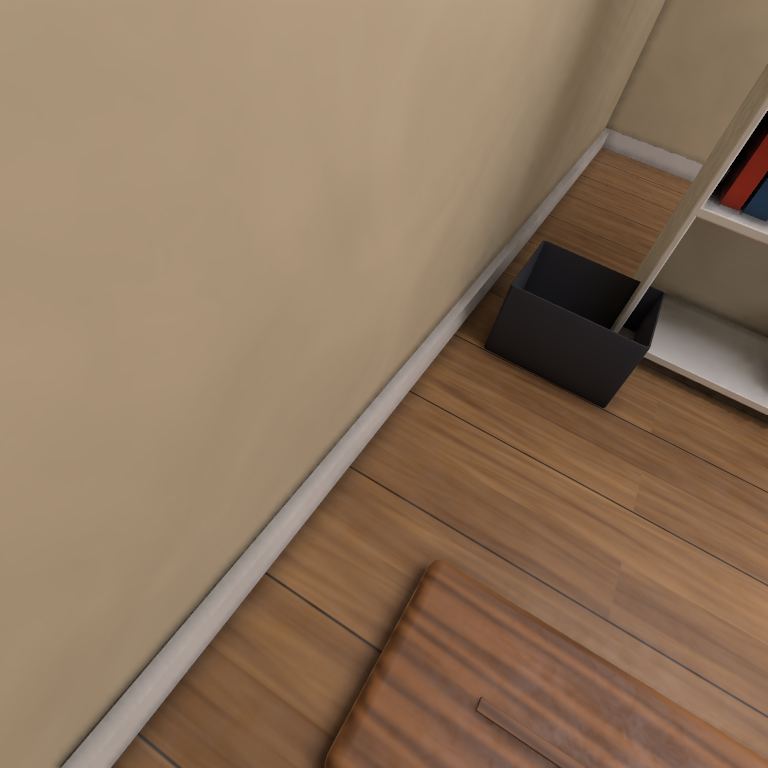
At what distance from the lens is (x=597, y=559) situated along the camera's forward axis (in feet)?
3.471

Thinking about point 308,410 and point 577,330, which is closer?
point 308,410

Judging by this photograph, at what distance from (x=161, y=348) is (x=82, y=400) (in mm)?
73

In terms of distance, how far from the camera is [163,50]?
0.293m

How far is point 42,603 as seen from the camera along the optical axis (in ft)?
1.448

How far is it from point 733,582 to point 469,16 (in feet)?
3.781

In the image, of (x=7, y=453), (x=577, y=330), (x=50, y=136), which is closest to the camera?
(x=50, y=136)

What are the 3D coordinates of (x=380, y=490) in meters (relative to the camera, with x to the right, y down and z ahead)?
(-0.007, 0.220, 1.075)

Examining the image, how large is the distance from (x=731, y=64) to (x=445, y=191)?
244.9 cm

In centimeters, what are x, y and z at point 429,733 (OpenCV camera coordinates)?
(6.6, 50.4, 75.0)

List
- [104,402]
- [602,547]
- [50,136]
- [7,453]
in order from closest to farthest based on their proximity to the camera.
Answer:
1. [50,136]
2. [7,453]
3. [104,402]
4. [602,547]

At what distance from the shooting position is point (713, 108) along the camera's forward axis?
2.535 meters

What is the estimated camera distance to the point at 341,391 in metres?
0.900

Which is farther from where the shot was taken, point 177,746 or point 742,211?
point 742,211

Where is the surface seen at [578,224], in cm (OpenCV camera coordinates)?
(79.4, -65.1, 212.2)

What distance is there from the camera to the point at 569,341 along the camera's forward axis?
1309 millimetres

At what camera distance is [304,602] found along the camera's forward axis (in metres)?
0.892

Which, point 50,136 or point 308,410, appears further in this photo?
point 308,410

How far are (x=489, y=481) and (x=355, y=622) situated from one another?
1.399 feet

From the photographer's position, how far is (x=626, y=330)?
4.977ft

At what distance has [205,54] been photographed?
0.320 meters

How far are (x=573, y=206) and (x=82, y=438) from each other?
226.8 centimetres

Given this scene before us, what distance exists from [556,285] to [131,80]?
1435mm
